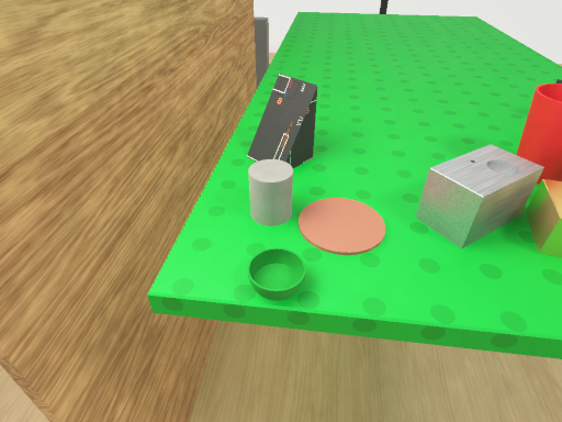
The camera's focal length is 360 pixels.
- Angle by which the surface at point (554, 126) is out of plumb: 7°
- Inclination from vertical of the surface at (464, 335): 0°
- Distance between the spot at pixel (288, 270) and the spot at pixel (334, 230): 7.8 cm
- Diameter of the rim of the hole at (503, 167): 3.1 cm
